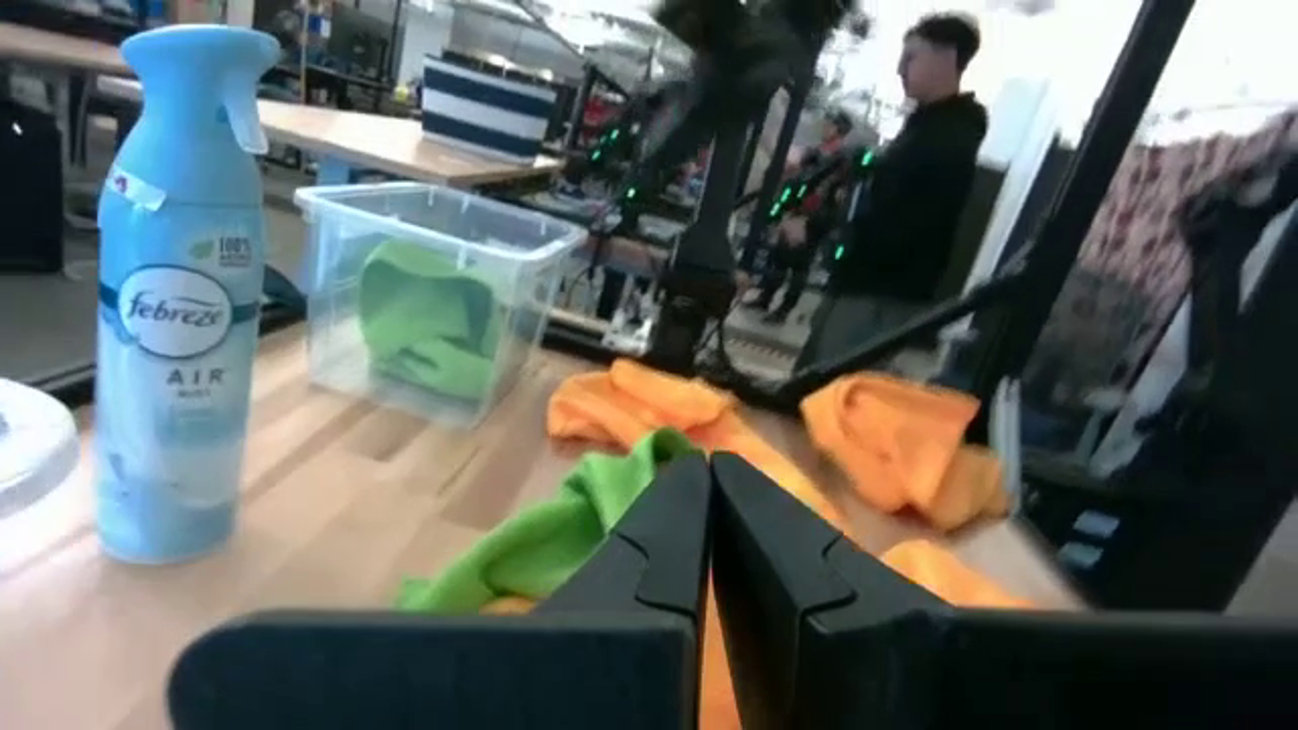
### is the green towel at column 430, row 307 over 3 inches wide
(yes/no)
Yes.

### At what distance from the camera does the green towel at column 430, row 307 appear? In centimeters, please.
49.2 centimeters.

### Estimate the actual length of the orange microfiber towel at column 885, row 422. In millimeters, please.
203 millimeters.

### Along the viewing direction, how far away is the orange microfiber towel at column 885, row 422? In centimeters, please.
60.5 centimeters.

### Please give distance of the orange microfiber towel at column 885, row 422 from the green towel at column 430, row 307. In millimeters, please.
408 millimeters.

